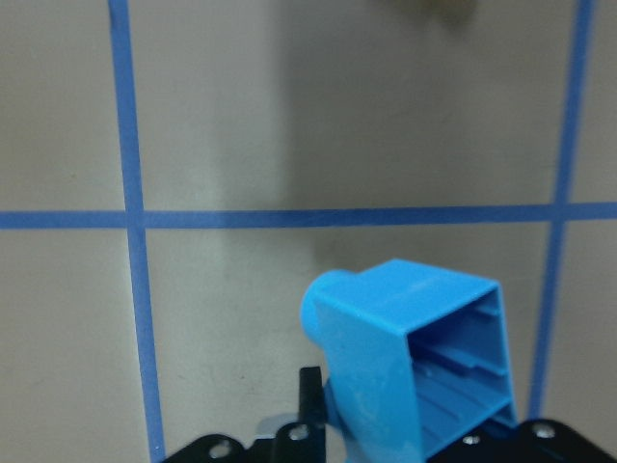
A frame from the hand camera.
The spot at pixel (91, 112) is at a depth of 0.255 m.
The distance between the lens and the spot at pixel (194, 144) is 0.261 m.
Along the camera's viewing axis, the spot at pixel (398, 218) is 0.273 m out.
From the viewpoint of this photo, the spot at pixel (518, 88) is 0.262 m away.
The z-distance from the camera to the spot at pixel (509, 224) is 0.277 m.
Measured from the camera, the spot at pixel (91, 50) is 0.249 m away.
